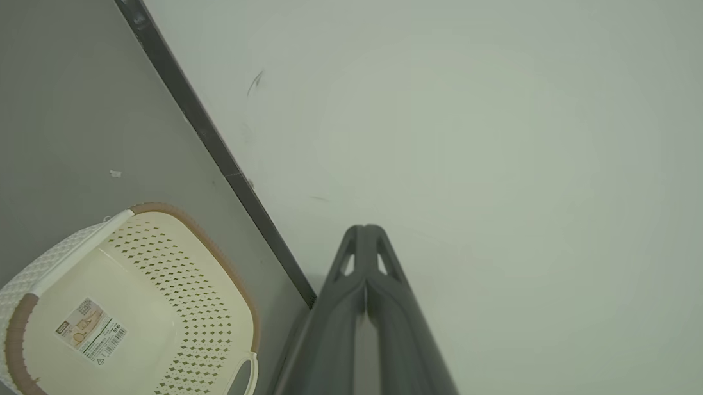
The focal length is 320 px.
quick check: the spot at pixel x=196, y=278 or the spot at pixel x=65, y=282 closer to cam? Answer: spot at pixel x=65, y=282
is the spot at pixel x=646, y=266 nearer to camera compared to the spot at pixel x=493, y=5
Answer yes or no. Answer: No.
depth from camera for the spot at pixel x=668, y=365
[centimeters] No need to be exact. Number only. Answer: 73
Where along the depth axis is the spot at pixel x=493, y=203, counting from the camera (centimeters)? No need to be exact. Number only. Answer: 58
Report the depth value at the spot at pixel x=672, y=90. [centimeters] No need to be exact. Number only. Answer: 38
